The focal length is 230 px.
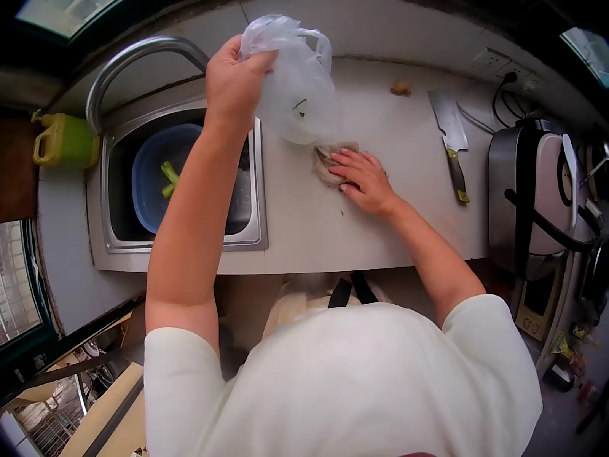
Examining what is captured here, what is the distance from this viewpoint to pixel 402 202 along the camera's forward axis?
0.398 metres

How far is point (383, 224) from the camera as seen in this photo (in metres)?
0.466

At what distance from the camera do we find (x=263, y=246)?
0.485 m

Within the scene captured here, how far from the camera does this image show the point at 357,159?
433 millimetres

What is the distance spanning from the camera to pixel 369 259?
0.465 meters

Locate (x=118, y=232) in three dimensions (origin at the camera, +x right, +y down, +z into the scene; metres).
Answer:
(-0.548, 0.008, 0.531)

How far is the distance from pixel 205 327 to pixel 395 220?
1.126 feet

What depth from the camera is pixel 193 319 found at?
0.726 ft

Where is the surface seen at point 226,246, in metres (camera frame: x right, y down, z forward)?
(-0.176, 0.039, 0.507)

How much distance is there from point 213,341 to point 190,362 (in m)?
0.065

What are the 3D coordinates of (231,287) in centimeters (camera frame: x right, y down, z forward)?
(-48.6, 39.4, 147.0)

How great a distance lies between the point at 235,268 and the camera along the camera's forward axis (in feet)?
1.647

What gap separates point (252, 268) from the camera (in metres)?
0.495

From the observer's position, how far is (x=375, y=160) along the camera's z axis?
1.432 ft
